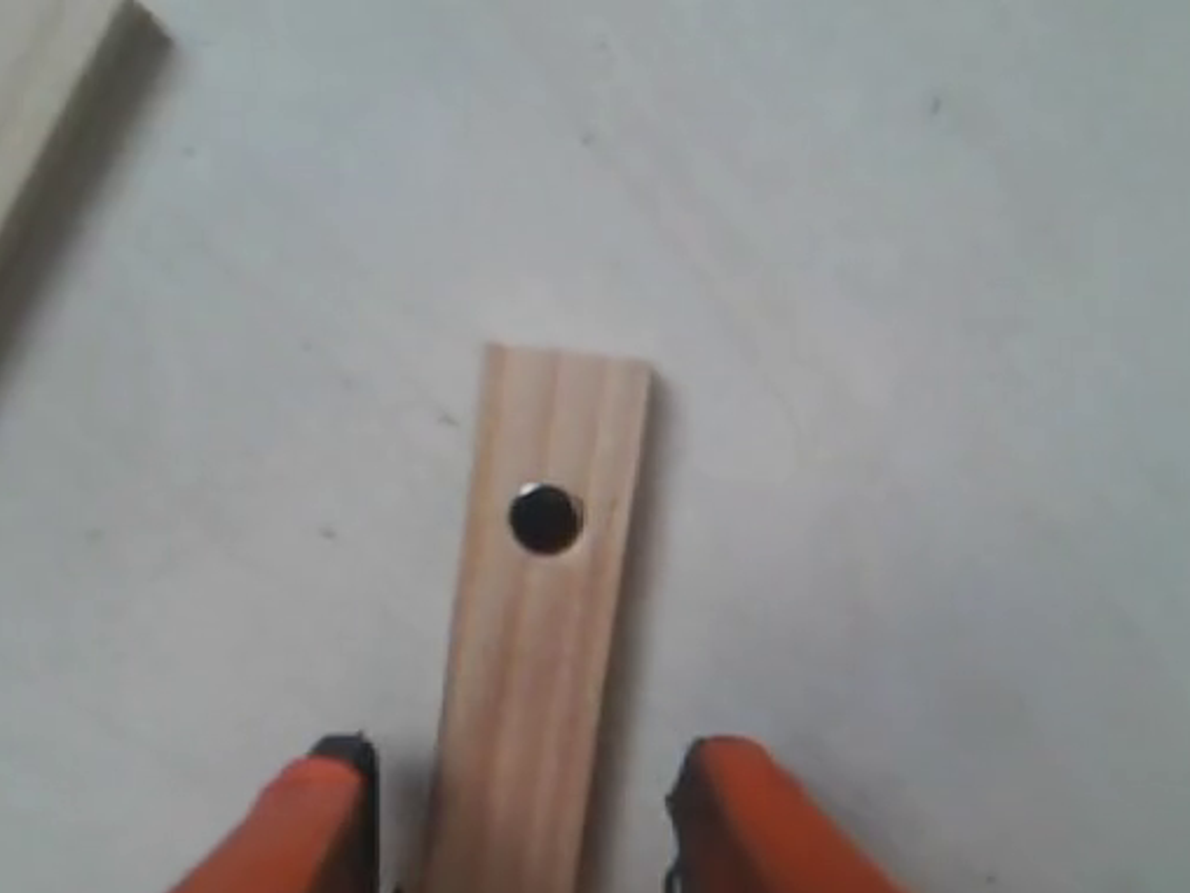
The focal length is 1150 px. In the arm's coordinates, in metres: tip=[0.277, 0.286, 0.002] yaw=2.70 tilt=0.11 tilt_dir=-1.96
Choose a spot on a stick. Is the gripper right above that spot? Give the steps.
Stick: at (563, 416)
Spot straight below the gripper: (537, 815)
Offset right in the picture ~ 0.002 m
Offset up in the picture ~ 0.042 m
Picture right, in the arm's axes = (cos(yaw), sin(yaw)) = (cos(2.70), sin(2.70)) = (-0.904, 0.427)
Picture up, in the arm's axes = (-sin(yaw), cos(yaw)) = (-0.427, -0.904)
Move = offset right * picture right + offset up * picture up = 0.002 * (-0.904, 0.427) + 0.042 * (-0.427, -0.904) = (-0.020, -0.037) m
Goal = tip + move = (0.277, 0.286) + (-0.020, -0.037) = (0.257, 0.249) m
Distance to move = sqrt((-0.020)**2 + (-0.037)**2) = 0.042 m
Lined up (within 0.02 m)? 0.042 >= 0.02, so no
